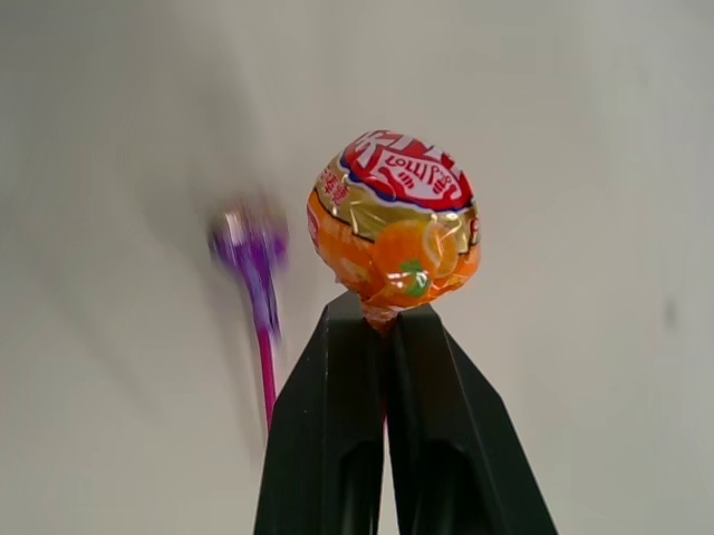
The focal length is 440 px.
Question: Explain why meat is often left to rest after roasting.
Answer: Resting lets the juices redistribute, so the meat stays moist when it is cut.

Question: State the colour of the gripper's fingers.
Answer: The gripper's fingers are black.

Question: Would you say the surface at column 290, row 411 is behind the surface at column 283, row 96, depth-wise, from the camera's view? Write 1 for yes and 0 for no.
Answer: 0

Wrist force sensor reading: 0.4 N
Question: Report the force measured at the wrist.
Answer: 0.4 N

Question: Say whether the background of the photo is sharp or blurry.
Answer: Blurry and out of focus

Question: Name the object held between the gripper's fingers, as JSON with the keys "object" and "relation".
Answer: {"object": "wrapped lollipop", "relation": "held between the gripper's fingers"}

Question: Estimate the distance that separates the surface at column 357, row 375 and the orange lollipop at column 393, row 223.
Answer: The estimated distance from the orange lollipop at column 393, row 223 to the surface at column 357, row 375 is 0.9 in.

